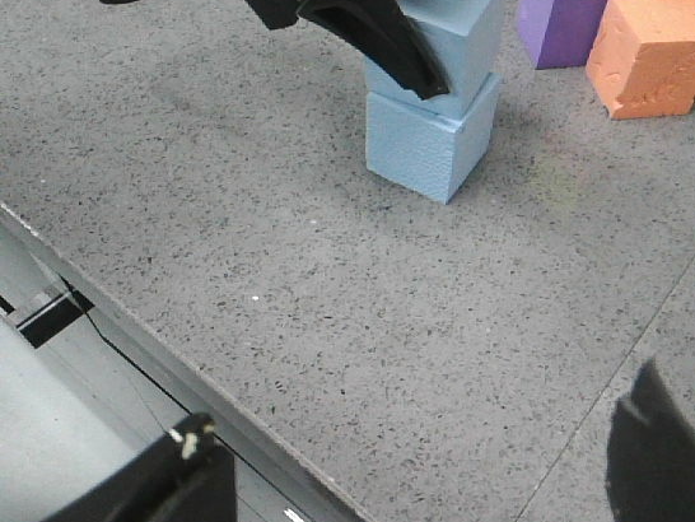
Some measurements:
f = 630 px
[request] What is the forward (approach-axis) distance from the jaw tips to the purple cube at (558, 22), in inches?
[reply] about 15.4 inches
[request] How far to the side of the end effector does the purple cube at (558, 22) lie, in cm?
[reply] right 10.5 centimetres
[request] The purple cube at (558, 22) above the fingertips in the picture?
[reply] yes
